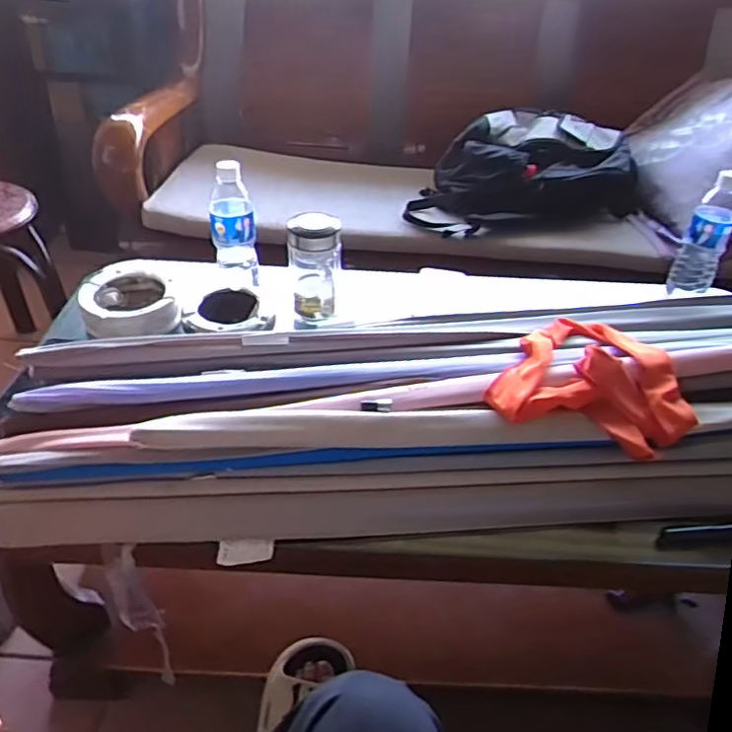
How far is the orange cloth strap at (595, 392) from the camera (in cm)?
77.4
